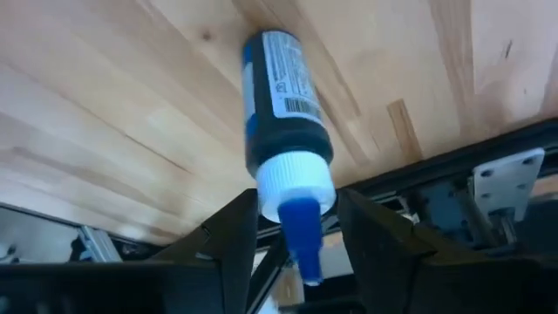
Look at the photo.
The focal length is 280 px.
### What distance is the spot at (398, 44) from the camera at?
Around 6.3 in.

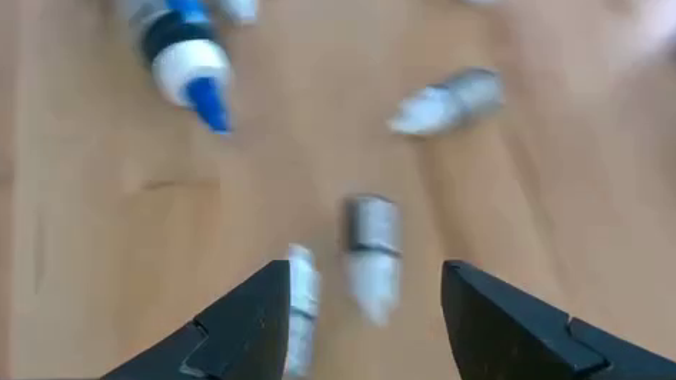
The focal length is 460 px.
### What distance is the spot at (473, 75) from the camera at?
Around 8.1 in.

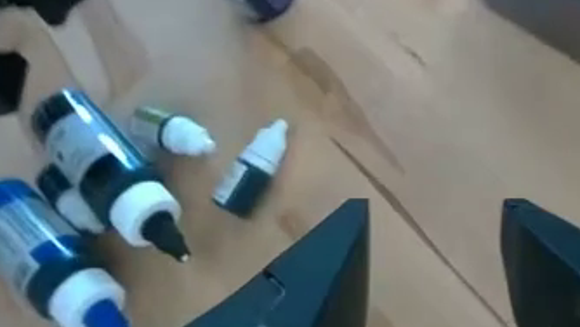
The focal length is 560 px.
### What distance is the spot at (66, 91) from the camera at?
Around 12.1 in.

